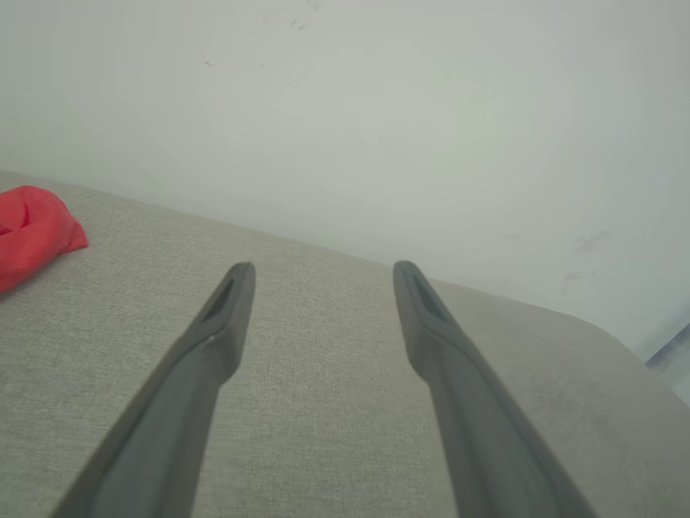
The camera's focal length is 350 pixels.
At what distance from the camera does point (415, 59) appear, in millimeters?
520 mm.
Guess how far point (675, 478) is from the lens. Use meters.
0.363 m.
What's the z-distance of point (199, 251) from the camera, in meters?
0.367 m.
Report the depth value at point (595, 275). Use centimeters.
82.6 cm.
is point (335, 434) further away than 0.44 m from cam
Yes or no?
No.
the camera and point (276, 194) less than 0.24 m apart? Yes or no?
No.
